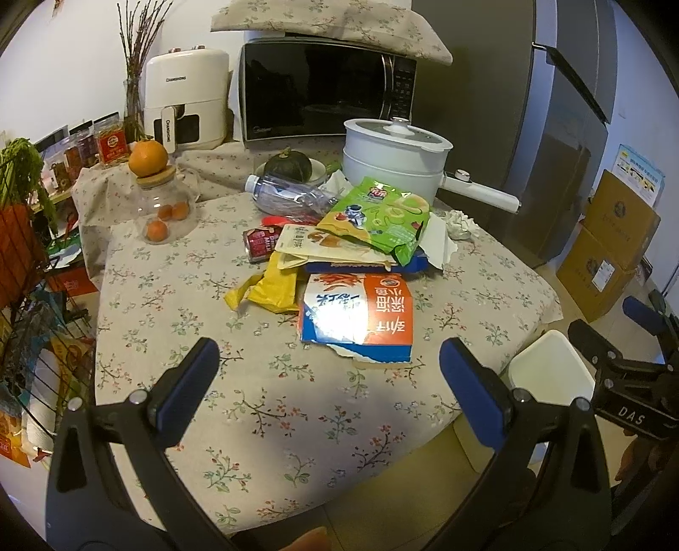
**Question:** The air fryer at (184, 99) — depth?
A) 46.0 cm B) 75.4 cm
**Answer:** A)

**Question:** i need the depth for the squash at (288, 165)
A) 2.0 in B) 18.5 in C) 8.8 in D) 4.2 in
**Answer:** B)

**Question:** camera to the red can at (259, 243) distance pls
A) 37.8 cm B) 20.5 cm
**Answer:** A)

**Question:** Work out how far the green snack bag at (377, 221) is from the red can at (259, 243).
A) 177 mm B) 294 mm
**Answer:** A)

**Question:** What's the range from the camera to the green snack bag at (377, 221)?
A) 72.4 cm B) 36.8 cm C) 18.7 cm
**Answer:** B)

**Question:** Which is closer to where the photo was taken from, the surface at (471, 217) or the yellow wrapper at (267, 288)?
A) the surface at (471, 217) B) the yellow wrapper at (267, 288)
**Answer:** B)

